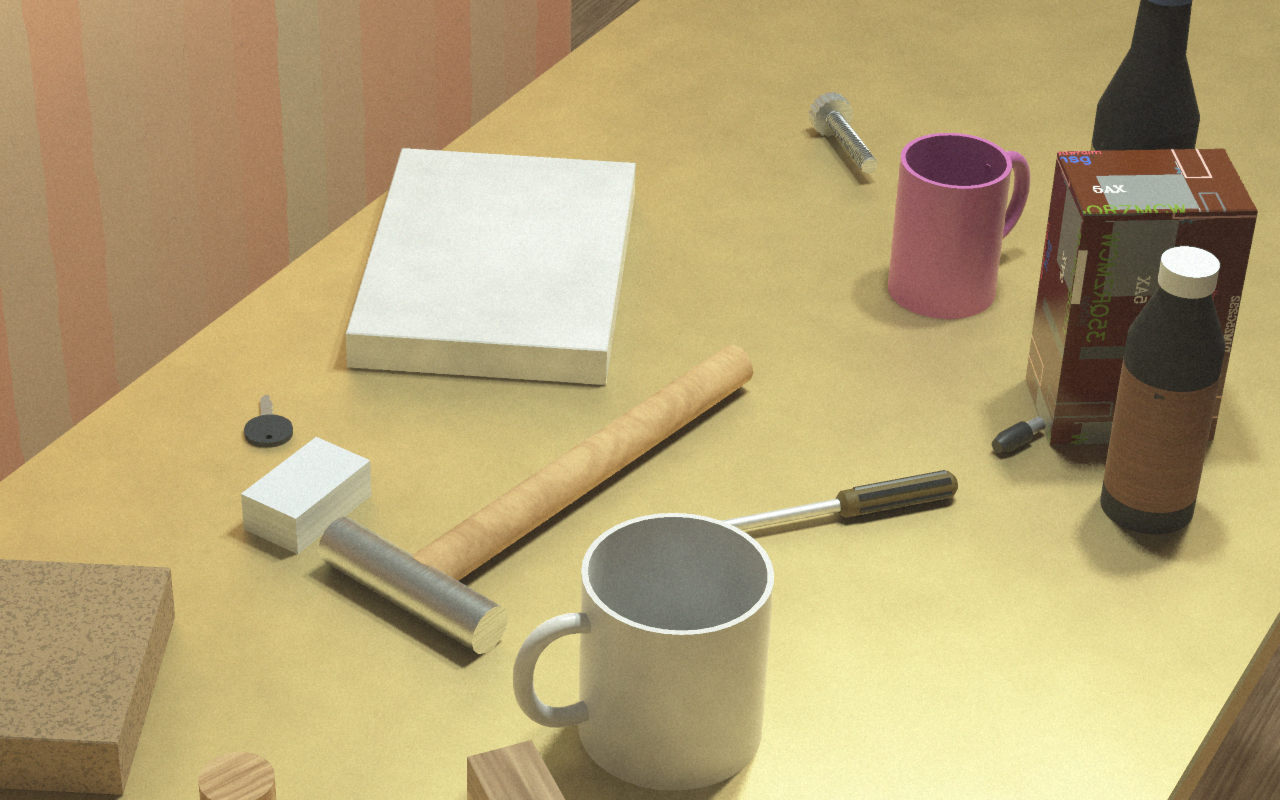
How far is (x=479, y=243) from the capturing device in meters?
1.601

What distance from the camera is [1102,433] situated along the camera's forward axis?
1.486 m

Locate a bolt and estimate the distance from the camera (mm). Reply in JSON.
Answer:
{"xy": [837, 123], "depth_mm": 1750}

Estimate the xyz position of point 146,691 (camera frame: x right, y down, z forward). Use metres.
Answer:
(-0.242, 0.143, 1.278)

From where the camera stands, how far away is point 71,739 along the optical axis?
121.7 cm

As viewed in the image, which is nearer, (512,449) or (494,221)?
(512,449)

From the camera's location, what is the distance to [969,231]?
1.558 meters

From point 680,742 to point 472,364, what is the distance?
1.190 feet

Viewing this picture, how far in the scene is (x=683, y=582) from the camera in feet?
4.226

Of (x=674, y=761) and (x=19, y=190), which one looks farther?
(x=19, y=190)

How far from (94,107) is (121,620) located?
1.943 feet

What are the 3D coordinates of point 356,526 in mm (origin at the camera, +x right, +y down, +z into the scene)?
(-149, 66, 1367)

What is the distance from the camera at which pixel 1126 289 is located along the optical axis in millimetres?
1430

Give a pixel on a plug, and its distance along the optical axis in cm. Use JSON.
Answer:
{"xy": [1017, 435], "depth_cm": 147.7}

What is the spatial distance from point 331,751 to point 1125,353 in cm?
46.9

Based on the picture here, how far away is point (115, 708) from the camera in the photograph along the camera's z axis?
1235 millimetres

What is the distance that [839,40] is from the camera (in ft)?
6.201

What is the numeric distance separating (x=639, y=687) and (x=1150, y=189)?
42.6 cm

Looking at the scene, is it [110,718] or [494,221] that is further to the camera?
[494,221]
